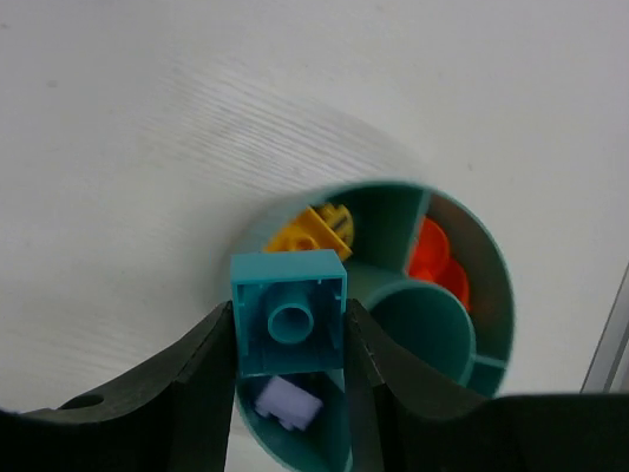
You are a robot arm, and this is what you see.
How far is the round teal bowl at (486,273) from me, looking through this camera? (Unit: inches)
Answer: 9.9 in
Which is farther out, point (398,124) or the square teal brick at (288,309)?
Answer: Point (398,124)
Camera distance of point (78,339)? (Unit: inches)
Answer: 10.4 in
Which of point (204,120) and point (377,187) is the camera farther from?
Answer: Point (204,120)
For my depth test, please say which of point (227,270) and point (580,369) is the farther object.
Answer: Point (580,369)
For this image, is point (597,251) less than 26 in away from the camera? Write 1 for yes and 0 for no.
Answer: 1
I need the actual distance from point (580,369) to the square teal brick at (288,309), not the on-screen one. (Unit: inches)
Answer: 13.4 in
